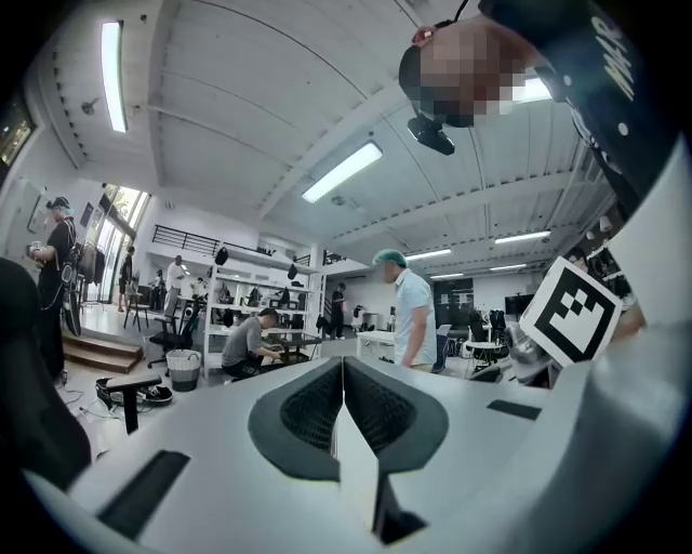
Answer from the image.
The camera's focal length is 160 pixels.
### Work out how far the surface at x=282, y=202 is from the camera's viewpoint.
~270.7 cm

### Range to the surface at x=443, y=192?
~211.7 cm

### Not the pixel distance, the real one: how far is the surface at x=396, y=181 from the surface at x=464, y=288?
~485.5 cm

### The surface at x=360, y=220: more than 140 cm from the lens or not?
yes

